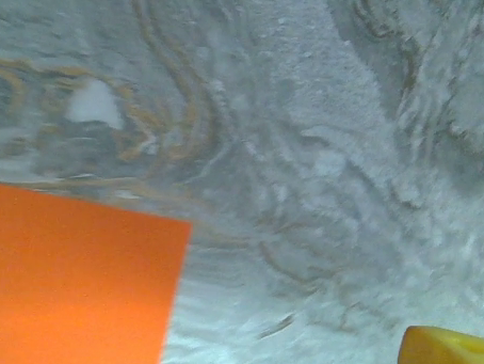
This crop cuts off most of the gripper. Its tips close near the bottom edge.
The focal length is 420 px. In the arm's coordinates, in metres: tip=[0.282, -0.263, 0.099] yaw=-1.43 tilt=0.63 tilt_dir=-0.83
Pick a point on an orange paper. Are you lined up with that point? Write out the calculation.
Orange paper: pixel (61, 284)
Going straight down, the gripper lands at: (77, 265)
Offset right in the image ≈ -0.007 m
Offset up in the image ≈ -0.006 m
Image right, in the arm's axes = (cos(yaw), sin(yaw)) = (cos(-1.43), sin(-1.43)) = (0.140, -0.990)
Image up, in the arm's axes = (-sin(yaw), cos(yaw)) = (0.990, 0.140)
Move = offset right · image right + offset up · image up = -0.007 · (0.140, -0.990) + (-0.006) · (0.990, 0.140) = (-0.007, 0.006) m
New position = tip + move = (0.282, -0.263) + (-0.007, 0.006) = (0.275, -0.257) m
Distance to move = √((-0.007)² + 0.006²) = 0.009 m
Lined up (within 0.02 m)? 0.009 < 0.02, so yes
